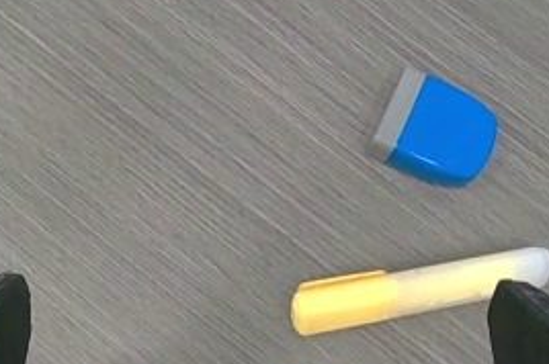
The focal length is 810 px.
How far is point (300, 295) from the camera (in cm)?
34.3
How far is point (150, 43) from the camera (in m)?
0.385
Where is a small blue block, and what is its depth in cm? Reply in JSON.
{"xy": [437, 133], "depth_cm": 36.4}
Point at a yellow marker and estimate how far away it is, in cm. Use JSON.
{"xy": [369, 297], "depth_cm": 34.3}
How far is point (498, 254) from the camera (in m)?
0.356
